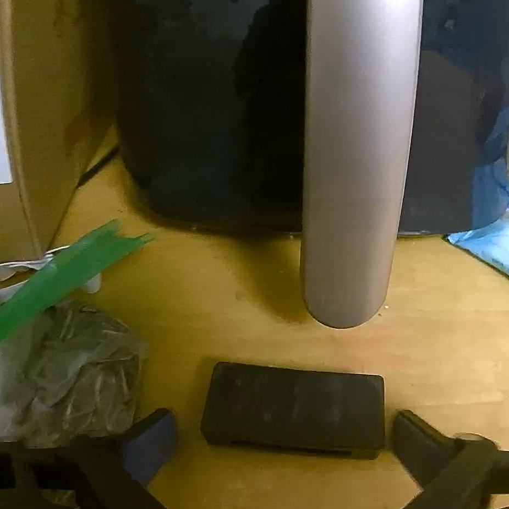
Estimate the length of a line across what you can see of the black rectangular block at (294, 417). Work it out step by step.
Physical span ≈ 3.3 cm
Edges: (292, 453), (299, 369)
Span in the image = sqrt((299 - 292)^2 + (453 - 369)^2) = 84 px
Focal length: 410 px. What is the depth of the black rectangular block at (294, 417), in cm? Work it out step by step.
Depth = focal length * physical span / span in the image = 410 * 3.3 / 84 = 16.1 cm
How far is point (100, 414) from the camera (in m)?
0.155
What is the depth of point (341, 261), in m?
0.139
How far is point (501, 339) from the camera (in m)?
0.191
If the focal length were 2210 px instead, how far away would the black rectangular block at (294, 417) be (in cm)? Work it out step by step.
Depth = focal length * physical span / span in the image = 2210 * 3.3 / 84 = 86.8 cm
